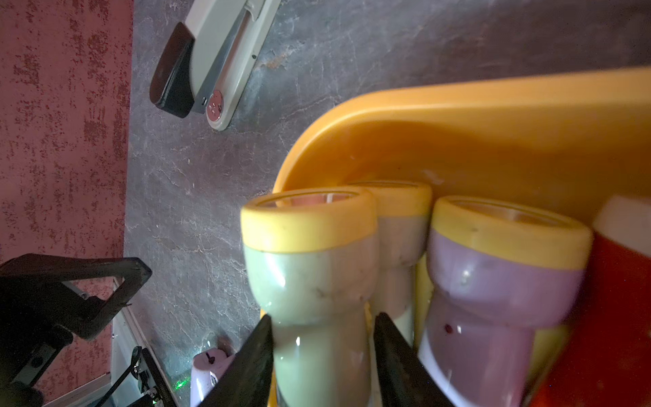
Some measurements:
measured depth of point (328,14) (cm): 15.6
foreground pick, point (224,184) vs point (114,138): point (224,184)
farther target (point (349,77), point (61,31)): point (61,31)
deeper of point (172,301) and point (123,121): point (123,121)
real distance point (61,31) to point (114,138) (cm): 16.4
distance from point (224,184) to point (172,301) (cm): 22.1
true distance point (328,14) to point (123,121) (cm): 50.4
